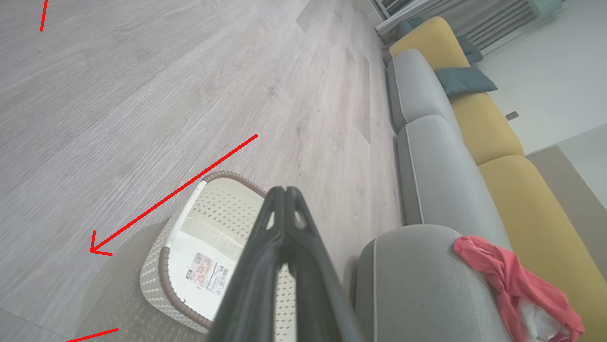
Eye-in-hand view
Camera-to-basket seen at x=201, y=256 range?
20.1 in

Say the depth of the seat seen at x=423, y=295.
25.2 in

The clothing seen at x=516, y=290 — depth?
23.9 in

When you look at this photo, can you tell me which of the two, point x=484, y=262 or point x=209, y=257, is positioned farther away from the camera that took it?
point x=484, y=262

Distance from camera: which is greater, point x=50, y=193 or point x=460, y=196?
point x=460, y=196

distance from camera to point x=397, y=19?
134.2 in

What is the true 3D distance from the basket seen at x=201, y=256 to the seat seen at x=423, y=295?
20.3 in

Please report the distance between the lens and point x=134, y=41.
23.3 in

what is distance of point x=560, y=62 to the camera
97.1 in

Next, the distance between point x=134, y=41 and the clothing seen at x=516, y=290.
41.7 in

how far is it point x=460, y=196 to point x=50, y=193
56.3 in

